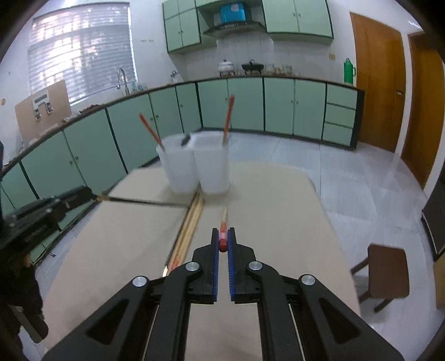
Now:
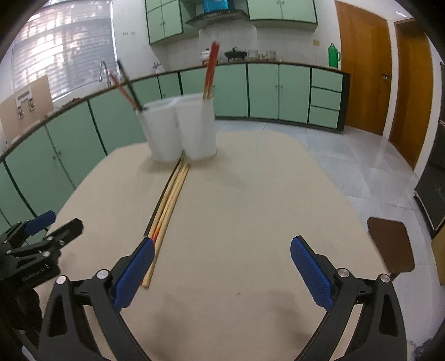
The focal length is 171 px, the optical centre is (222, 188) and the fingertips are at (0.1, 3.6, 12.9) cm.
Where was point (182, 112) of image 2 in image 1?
[199, 155]
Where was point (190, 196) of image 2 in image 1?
[204, 232]
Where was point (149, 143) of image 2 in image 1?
[167, 175]
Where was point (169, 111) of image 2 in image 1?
[187, 154]
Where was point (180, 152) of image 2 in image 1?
[196, 185]
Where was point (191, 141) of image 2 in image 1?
[207, 179]
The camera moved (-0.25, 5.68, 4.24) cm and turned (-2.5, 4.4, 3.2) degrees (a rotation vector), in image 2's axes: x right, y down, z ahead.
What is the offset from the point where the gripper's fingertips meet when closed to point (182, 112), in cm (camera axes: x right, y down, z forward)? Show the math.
In image 1: (199, 155)
Lens distortion: too large to triangulate
Estimated depth ~ 27.0 cm
Right of the camera ~ -7.0 cm
Down from the camera ~ -13.2 cm
From the fingertips = (right, down, depth) - fingertips = (-7.0, -13.2, 27.0) - (0.1, 3.6, 12.9) = (-7.1, -16.8, 14.1) cm
Is that point where the fingertips would close? no
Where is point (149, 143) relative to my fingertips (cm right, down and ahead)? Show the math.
In image 1: (167, 175)
Lens distortion: too large to triangulate
Estimated depth ~ 31.3 cm
Right of the camera ~ -14.7 cm
Down from the camera ~ -9.0 cm
From the fingertips = (right, down, depth) - fingertips = (-14.7, -9.0, 31.3) - (0.1, 3.6, 12.9) = (-14.8, -12.6, 18.4) cm
Is that point where the fingertips would close? no
